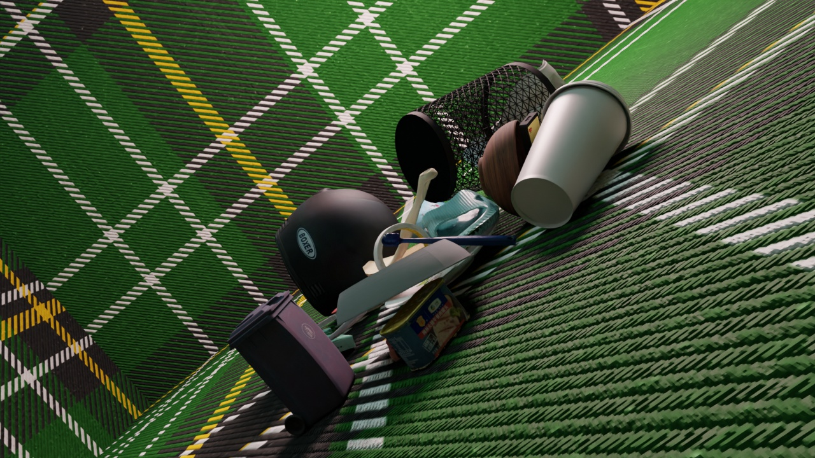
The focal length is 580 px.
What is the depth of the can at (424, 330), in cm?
67.8
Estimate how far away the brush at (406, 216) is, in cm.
95.0
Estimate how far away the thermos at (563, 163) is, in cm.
80.8
